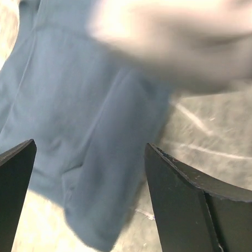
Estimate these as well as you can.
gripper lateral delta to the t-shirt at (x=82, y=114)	Left 13 millimetres
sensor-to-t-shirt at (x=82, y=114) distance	254 millimetres
